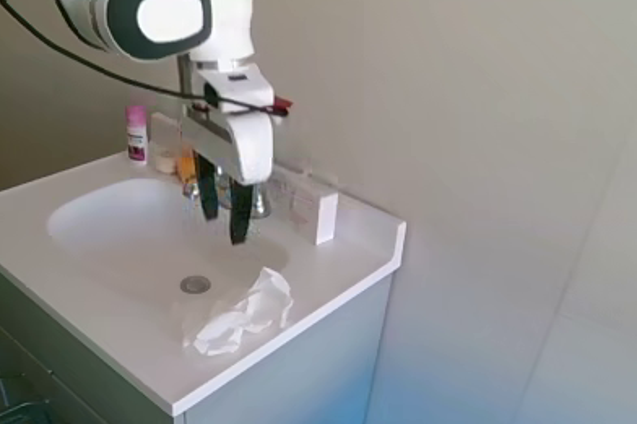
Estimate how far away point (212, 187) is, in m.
0.852
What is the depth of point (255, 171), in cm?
70.9
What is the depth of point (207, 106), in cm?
73.5
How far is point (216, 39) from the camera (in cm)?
68.7
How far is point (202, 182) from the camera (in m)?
0.845
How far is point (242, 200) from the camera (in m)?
0.769
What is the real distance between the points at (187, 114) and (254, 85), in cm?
15.2
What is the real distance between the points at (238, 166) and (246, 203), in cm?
7.6
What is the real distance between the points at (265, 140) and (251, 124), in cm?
2.5
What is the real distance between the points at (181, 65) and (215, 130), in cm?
8.1
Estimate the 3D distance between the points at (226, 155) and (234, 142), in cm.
4.2
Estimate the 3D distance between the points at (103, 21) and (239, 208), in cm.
25.5
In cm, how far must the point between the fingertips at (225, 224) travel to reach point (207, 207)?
4.3
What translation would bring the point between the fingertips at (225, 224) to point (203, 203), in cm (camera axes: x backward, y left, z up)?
-1.9, 3.0, 3.0
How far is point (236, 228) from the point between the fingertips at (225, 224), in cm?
5.2
